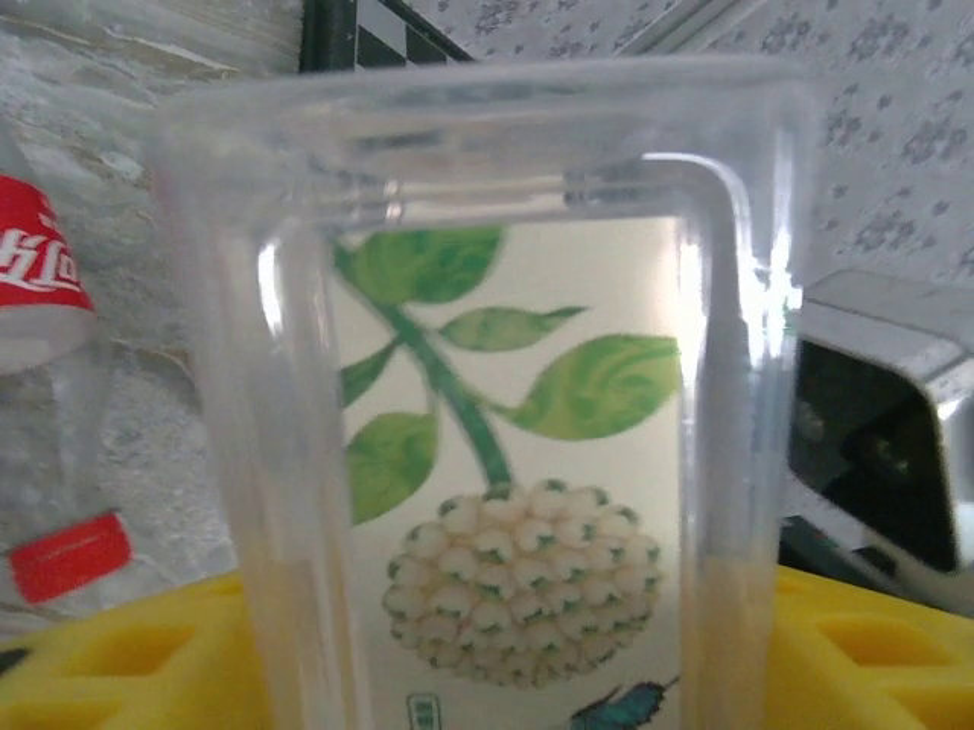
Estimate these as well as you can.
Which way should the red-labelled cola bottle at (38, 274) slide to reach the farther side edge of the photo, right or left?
right
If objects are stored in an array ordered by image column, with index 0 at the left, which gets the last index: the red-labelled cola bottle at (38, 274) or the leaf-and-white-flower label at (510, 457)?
the leaf-and-white-flower label
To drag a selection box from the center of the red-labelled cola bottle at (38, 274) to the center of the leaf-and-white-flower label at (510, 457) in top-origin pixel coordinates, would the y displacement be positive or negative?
positive
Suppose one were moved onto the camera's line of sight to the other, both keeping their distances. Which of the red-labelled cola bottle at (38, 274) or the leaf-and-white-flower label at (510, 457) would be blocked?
the red-labelled cola bottle
